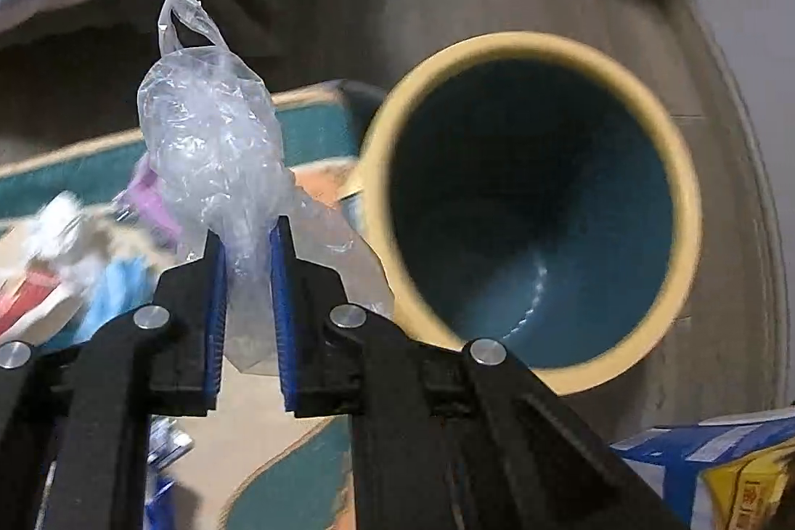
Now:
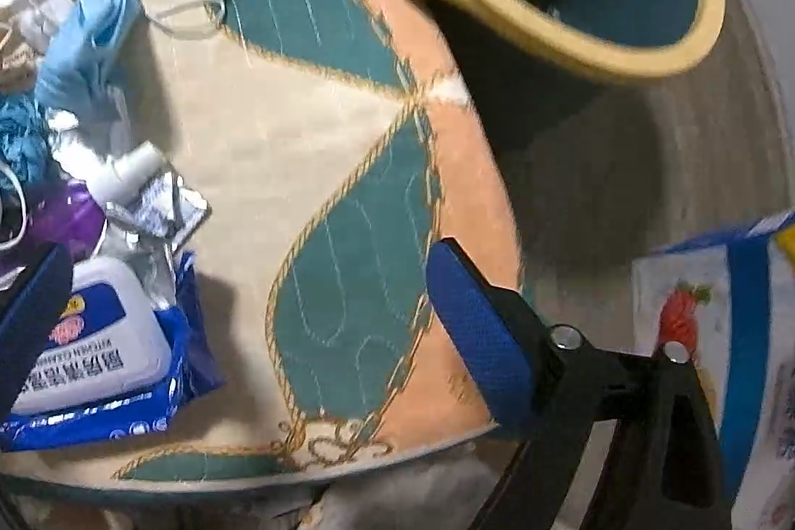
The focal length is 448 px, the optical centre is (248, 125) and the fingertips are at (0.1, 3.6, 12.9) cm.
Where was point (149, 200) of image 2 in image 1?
[147, 437]
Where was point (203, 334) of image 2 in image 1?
[173, 524]
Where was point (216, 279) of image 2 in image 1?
[189, 490]
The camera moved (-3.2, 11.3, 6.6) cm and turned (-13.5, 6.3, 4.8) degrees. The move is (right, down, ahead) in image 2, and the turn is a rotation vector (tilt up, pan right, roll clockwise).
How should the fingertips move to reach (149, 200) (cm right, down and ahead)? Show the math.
Match in image 1: (147, 437)
Lens distortion: too large to triangulate
Estimated depth ≈ 20.8 cm
Right of the camera ≈ -4.7 cm
Down from the camera ≈ 3.6 cm
From the fingertips = (right, down, depth) − fingertips = (-4.7, 3.6, 20.8) − (0.1, 3.6, 12.9) = (-4.8, 0.0, 7.9) cm
If I closed now, would that point be between the fingertips? no
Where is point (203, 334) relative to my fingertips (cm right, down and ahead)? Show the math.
Match in image 1: (173, 524)
Lens distortion: too large to triangulate
Estimated depth ≈ 17.6 cm
Right of the camera ≈ -2.0 cm
Down from the camera ≈ 9.0 cm
From the fingertips = (right, down, depth) − fingertips = (-2.0, 9.0, 17.6) − (0.1, 3.6, 12.9) = (-2.1, 5.4, 4.7) cm
If I closed now, would that point be between the fingertips? no
